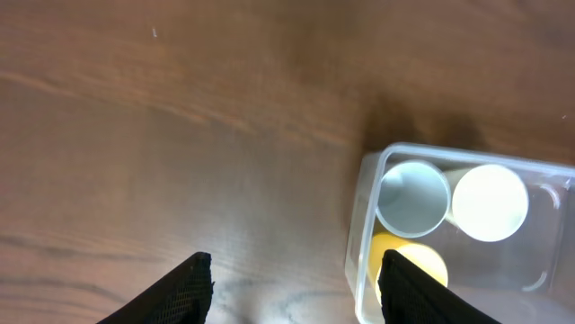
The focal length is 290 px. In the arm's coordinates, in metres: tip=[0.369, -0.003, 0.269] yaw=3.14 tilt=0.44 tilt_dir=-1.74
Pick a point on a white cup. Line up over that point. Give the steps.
White cup: at (490, 199)
Spot straight below the gripper: (271, 184)
Error right in the picture ~ 0.224 m
Error up in the picture ~ -0.007 m
Picture right, in the arm's axes = (cos(yaw), sin(yaw)) = (cos(3.14), sin(3.14)) = (-1.000, 0.002)
Picture up, in the arm's axes = (-sin(yaw), cos(yaw)) = (-0.002, -1.000)
Move = error right * picture right + error up * picture up = 0.224 * (-1.000, 0.002) + (-0.007) * (-0.002, -1.000) = (-0.224, 0.007) m
Goal = tip + move = (0.369, -0.003) + (-0.224, 0.007) = (0.145, 0.004) m
Length of the move = sqrt((-0.224)**2 + 0.007**2) = 0.224 m
Lined up before moving (within 0.02 m)? 0.224 >= 0.02, so no
